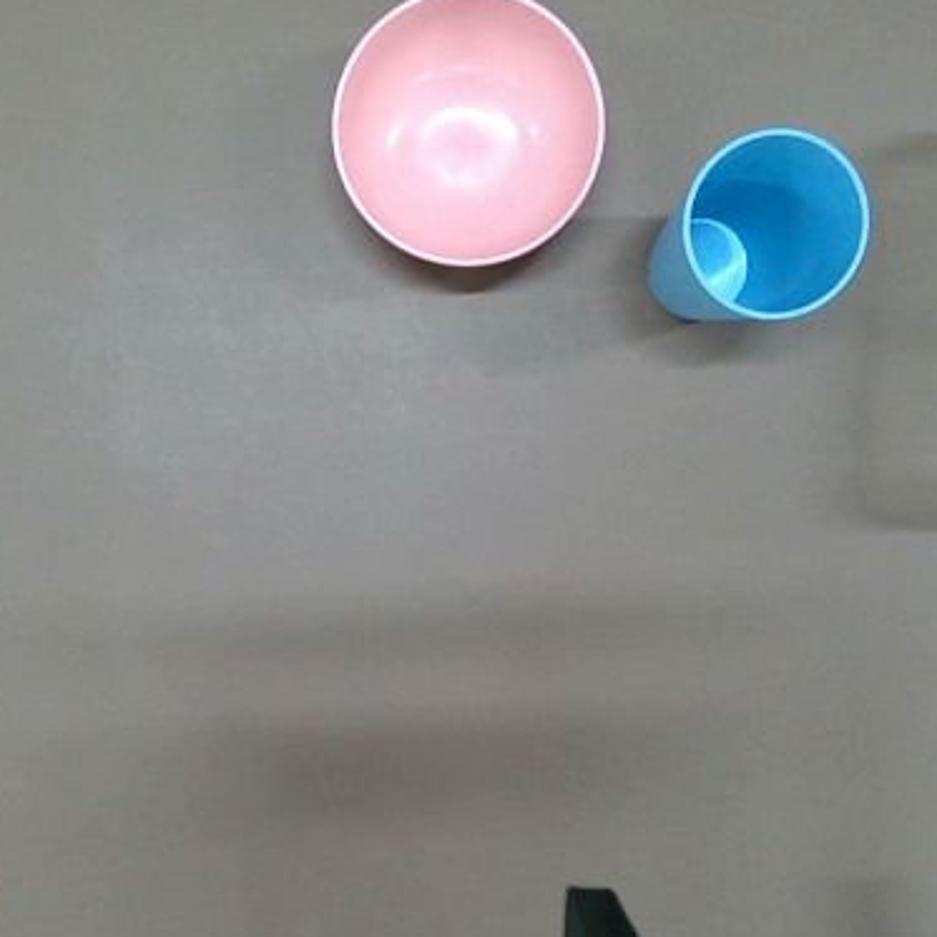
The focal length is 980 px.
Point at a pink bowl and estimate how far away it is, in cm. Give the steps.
Position in the image: (468, 124)
Opposite edges: (332, 126), (606, 126)
Size in the image = 606 - 332 = 274 px
True size ≈ 13.8 cm
Depth = focal length · true size / size in the image = 980 · 13.8 / 274 = 49.4 cm
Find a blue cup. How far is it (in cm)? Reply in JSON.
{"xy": [769, 227], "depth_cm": 50.2}
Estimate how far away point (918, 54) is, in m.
0.523
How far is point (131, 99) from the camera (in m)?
0.535
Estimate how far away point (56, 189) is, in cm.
54.0
